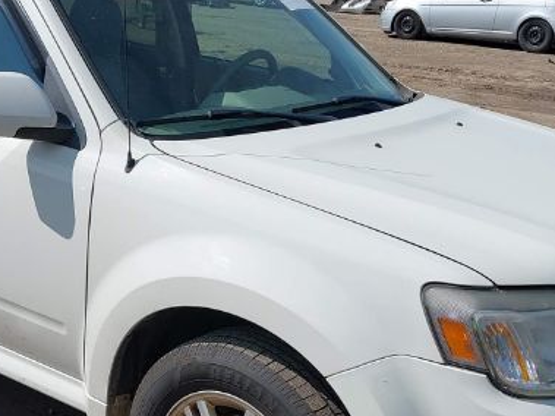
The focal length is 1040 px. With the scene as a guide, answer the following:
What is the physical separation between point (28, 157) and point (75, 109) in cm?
23

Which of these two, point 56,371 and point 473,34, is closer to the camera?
point 56,371

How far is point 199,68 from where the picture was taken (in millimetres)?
3768

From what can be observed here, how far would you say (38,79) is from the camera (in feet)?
11.3

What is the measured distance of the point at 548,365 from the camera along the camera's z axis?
2.71m

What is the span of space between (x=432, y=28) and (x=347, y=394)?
62.6 ft

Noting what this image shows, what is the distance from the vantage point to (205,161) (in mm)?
3155

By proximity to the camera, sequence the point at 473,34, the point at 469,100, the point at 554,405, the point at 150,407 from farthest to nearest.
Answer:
the point at 473,34 > the point at 469,100 > the point at 150,407 > the point at 554,405

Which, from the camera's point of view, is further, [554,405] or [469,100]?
[469,100]

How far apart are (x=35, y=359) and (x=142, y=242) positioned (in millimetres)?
750

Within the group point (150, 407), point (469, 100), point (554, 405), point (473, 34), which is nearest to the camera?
point (554, 405)

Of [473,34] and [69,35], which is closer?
[69,35]

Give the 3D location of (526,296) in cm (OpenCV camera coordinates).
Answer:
(64, 23, 272)

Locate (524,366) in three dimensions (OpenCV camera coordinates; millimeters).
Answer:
(627, 405, 2679)

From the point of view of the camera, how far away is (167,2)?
3.93m

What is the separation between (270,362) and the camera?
113 inches

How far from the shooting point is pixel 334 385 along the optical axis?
2733 millimetres

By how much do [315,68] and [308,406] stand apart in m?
1.73

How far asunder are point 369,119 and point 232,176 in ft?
2.95

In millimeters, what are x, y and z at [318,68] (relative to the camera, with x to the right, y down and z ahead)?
(159, -550, 4146)

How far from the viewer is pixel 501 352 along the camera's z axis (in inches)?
105

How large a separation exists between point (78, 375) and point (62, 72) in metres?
1.01

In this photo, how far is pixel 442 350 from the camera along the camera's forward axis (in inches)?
104
